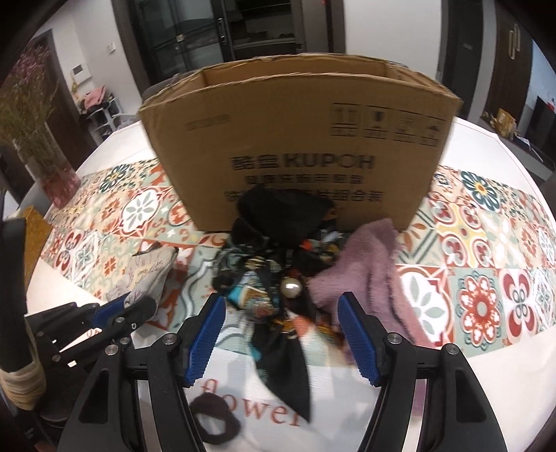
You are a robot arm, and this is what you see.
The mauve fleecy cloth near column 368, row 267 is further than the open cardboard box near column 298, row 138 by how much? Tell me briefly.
Roughly 38 millimeters farther from the camera.

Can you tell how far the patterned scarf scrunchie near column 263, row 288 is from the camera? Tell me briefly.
About 149 millimeters from the camera.

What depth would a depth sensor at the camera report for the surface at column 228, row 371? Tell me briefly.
About 153 millimeters.

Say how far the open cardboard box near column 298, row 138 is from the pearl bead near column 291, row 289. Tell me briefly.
About 116 millimeters apart.

